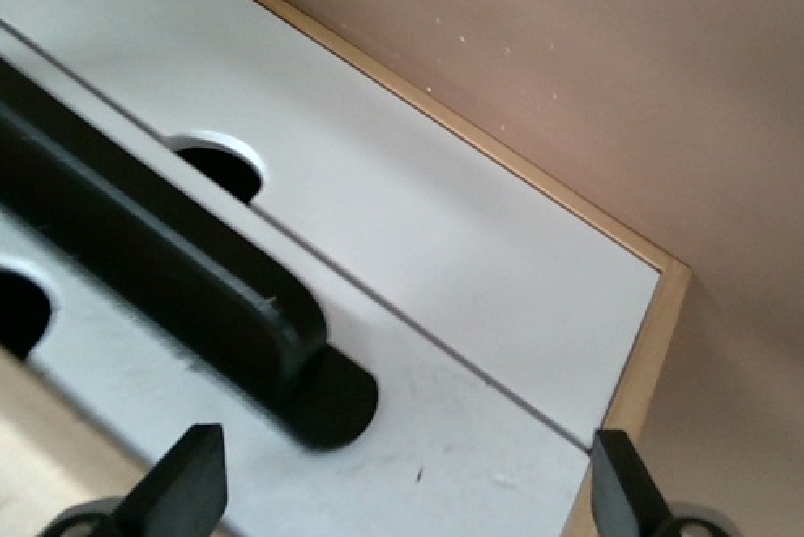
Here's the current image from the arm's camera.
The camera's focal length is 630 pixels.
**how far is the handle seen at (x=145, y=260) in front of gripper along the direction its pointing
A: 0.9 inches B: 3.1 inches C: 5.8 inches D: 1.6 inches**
A

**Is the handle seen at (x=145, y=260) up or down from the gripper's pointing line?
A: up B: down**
A

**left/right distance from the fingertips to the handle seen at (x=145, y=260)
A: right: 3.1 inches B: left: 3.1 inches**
B

